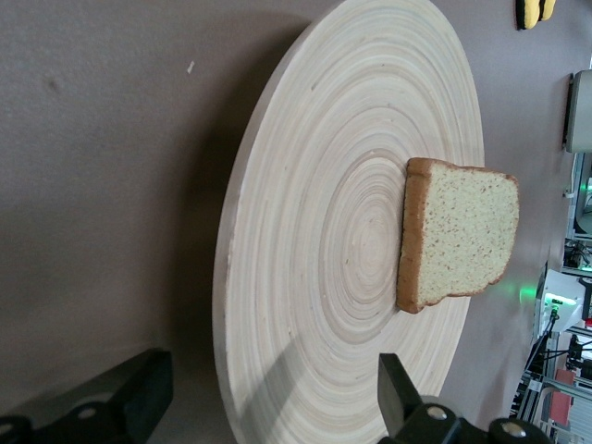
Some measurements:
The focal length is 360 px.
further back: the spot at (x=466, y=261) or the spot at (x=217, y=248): spot at (x=466, y=261)
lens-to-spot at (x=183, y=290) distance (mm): 150
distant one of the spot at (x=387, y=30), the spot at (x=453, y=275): spot at (x=453, y=275)
